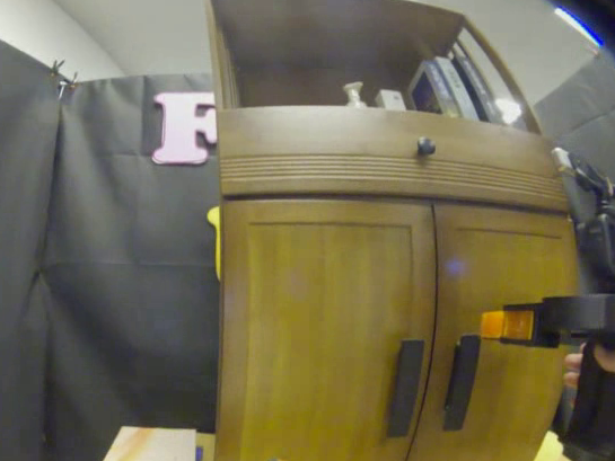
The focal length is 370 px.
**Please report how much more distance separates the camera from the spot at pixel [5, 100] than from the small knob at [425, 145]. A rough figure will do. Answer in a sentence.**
Seen from the camera, the spot at pixel [5, 100] lies further off than the small knob at [425, 145] by about 11 in.

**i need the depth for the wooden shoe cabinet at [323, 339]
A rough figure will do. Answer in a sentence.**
From the viewpoint of this photo, the wooden shoe cabinet at [323, 339] is 17 in away.

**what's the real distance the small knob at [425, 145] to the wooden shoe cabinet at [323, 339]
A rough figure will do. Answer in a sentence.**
In the real scene, the small knob at [425, 145] and the wooden shoe cabinet at [323, 339] are separated by 13 in, point to point.

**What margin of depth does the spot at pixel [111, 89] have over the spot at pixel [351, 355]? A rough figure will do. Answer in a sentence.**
The spot at pixel [111, 89] is farther from the camera than the spot at pixel [351, 355] by 27 in.

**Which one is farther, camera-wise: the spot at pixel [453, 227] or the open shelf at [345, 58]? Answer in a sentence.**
Of the pair the spot at pixel [453, 227] and the open shelf at [345, 58], the one farther out is the open shelf at [345, 58].

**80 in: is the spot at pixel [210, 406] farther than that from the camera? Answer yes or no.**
no

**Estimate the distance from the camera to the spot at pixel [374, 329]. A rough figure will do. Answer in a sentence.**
The spot at pixel [374, 329] is at a depth of 18 in.

